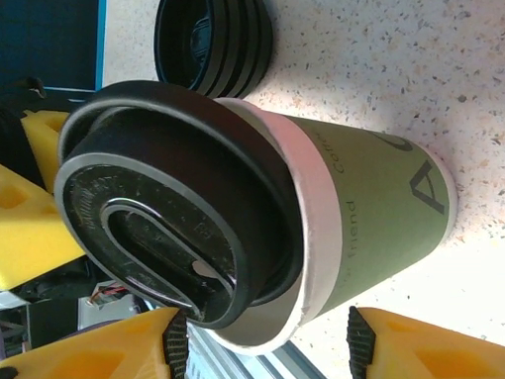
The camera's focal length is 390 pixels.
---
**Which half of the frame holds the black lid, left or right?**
left

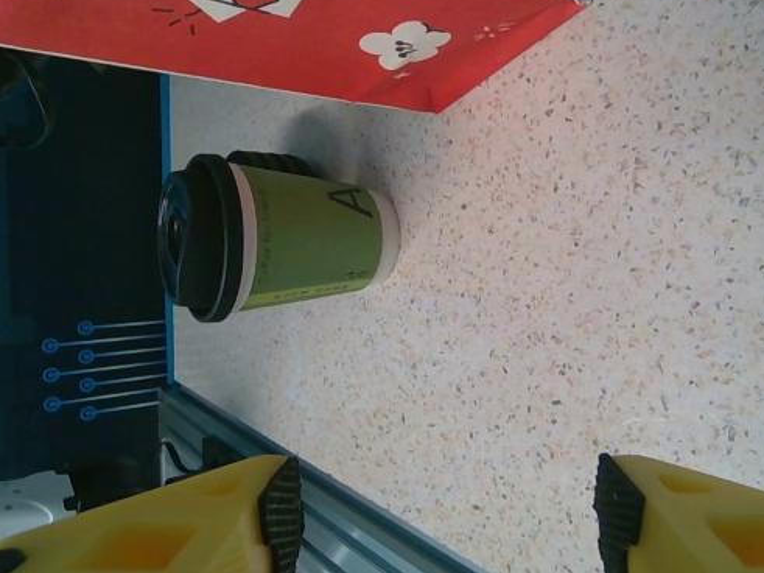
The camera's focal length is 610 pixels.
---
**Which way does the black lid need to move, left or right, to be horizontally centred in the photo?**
right

